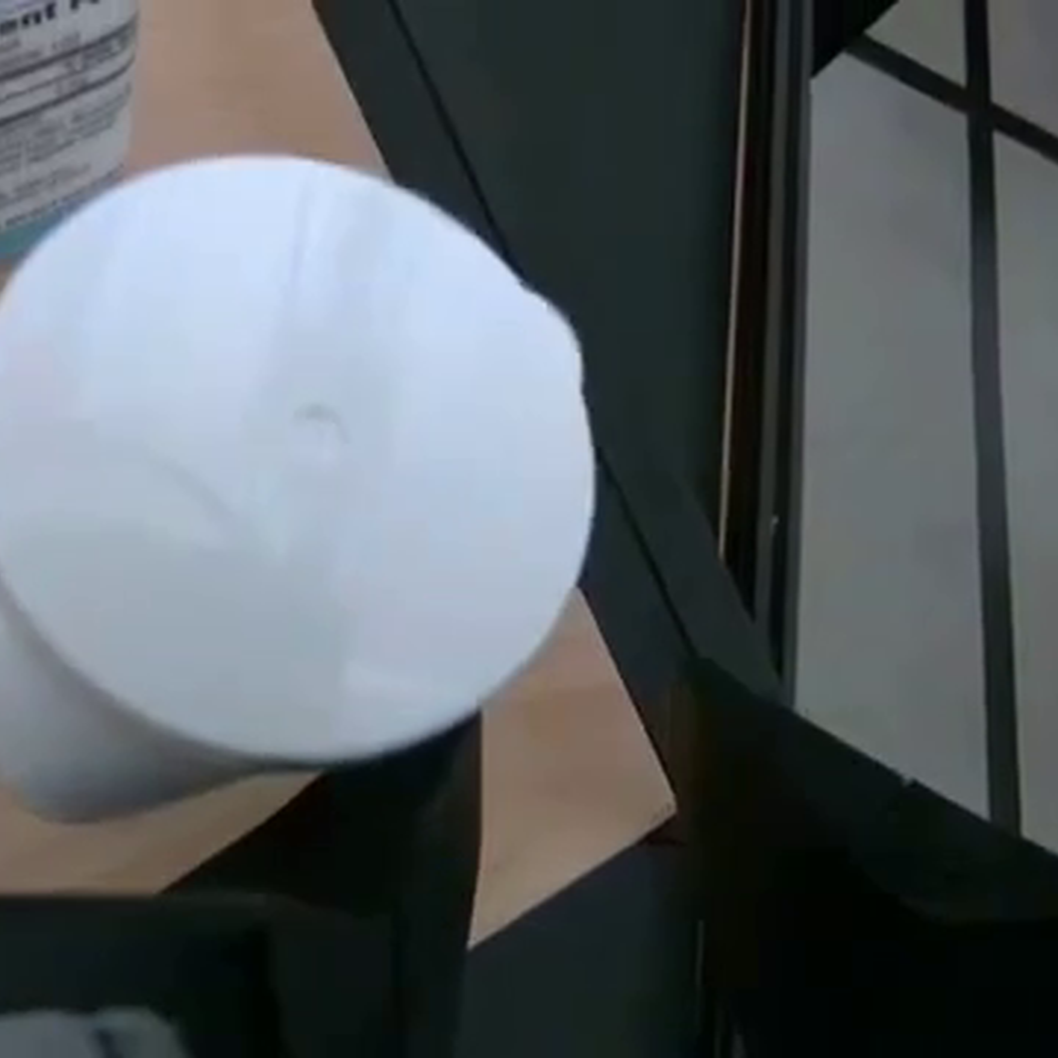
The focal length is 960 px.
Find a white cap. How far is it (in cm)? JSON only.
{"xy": [277, 451], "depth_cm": 6.2}
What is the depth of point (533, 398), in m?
0.07
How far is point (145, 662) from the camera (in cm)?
5.8
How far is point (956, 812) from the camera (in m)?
0.07
